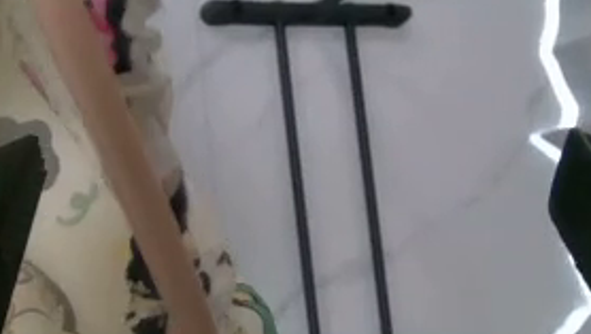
What depth does the camera see the spot at <294, 122> at? Answer: about 1.22 m
What depth does the camera see the spot at <538, 179> at? Answer: about 1.43 m
What depth does the camera see the spot at <290, 79> at? Answer: about 1.23 m
What depth does the camera see the spot at <428, 290> at? Answer: about 1.29 m
What depth does the camera see the spot at <366, 249> at? Answer: about 1.25 m
